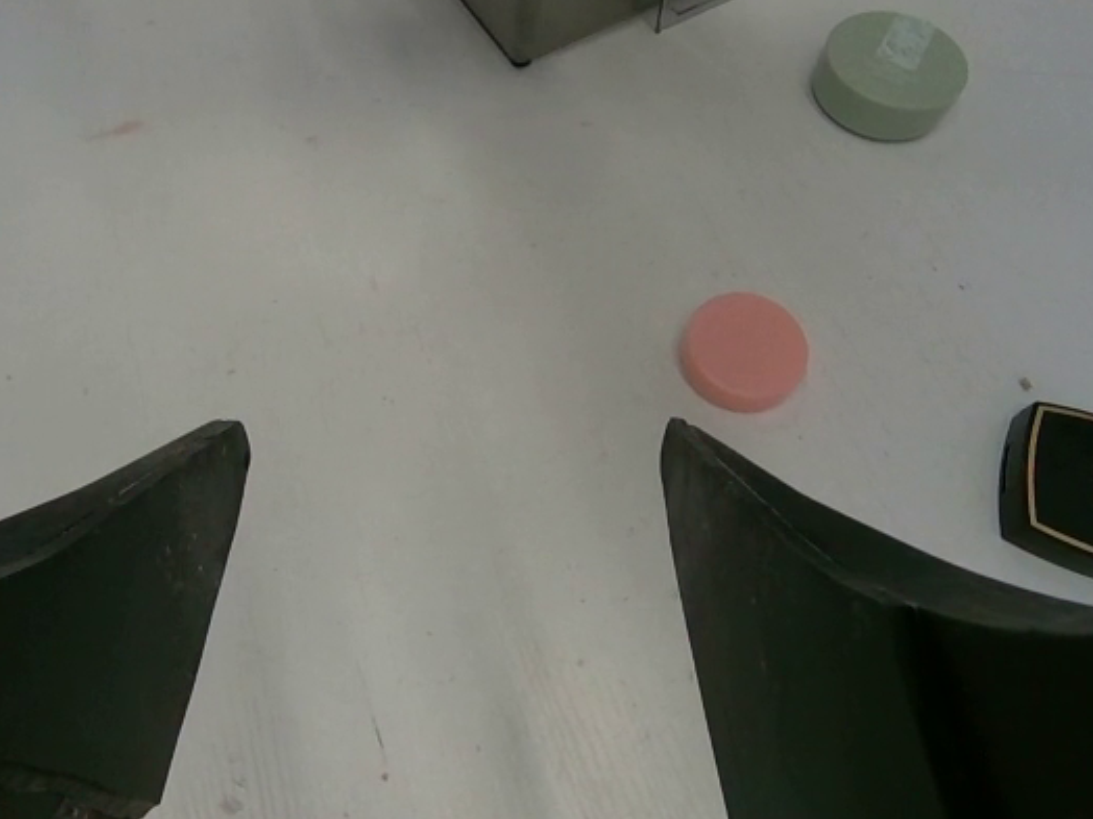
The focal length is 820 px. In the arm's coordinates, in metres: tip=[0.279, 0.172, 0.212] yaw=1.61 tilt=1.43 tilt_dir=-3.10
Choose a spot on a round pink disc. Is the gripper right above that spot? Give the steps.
Round pink disc: at (743, 346)
Where the gripper would land: (451, 658)
Error right in the image ≈ 0.126 m
Error up in the image ≈ 0.131 m
Image right, in the arm's axes = (cos(yaw), sin(yaw)) = (cos(1.61), sin(1.61)) = (-0.039, 0.999)
Image up, in the arm's axes = (-sin(yaw), cos(yaw)) = (-0.999, -0.039)
Move = error right × image right + error up × image up = 0.126 × (-0.039, 0.999) + 0.131 × (-0.999, -0.039) = (-0.136, 0.121) m
Target = tip + move = (0.279, 0.172) + (-0.136, 0.121) = (0.143, 0.293) m
Length of the move = √((-0.136)² + 0.121²) = 0.182 m
Lined up (within 0.02 m)? 0.182 ≥ 0.02, so no
